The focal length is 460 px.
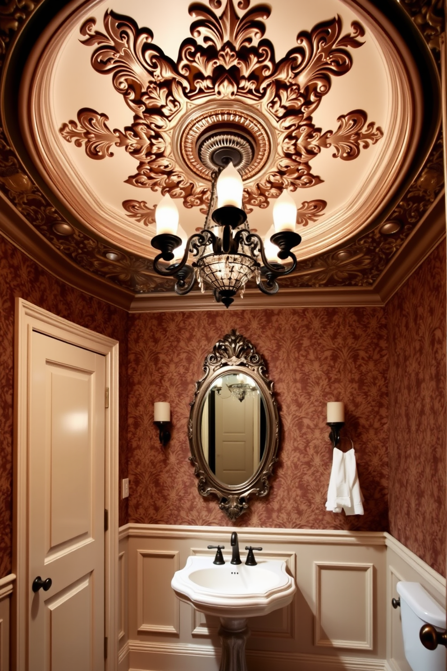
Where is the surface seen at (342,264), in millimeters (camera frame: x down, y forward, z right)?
(-406, 2617, 675)

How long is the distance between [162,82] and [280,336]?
1.99 m

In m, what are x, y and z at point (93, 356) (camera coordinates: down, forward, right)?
(0.13, 2.79, -0.79)

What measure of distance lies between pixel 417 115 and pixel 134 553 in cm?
298

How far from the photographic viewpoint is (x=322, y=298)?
310 centimetres

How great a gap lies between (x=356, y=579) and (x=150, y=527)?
1366mm

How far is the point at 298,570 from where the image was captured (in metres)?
2.95

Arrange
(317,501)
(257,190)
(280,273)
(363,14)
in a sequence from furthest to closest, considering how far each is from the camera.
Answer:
1. (317,501)
2. (257,190)
3. (280,273)
4. (363,14)

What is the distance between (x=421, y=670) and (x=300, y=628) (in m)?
1.15

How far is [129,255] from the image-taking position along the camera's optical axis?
8.07 ft

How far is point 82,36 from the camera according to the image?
4.07ft

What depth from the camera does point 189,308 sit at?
323 centimetres

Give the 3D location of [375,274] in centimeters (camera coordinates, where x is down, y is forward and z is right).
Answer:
(-37, 279, 92)

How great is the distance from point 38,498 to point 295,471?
5.25 ft

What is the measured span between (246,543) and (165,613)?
72cm

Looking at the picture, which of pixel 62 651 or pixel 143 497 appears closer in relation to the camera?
pixel 62 651

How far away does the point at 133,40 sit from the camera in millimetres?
1265

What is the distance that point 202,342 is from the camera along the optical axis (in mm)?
3213

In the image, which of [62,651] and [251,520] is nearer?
[62,651]

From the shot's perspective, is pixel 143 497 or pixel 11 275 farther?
pixel 143 497

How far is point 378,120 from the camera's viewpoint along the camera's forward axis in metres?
1.55

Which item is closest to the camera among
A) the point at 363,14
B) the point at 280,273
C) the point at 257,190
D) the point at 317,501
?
the point at 363,14

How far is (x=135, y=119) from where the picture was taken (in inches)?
61.2
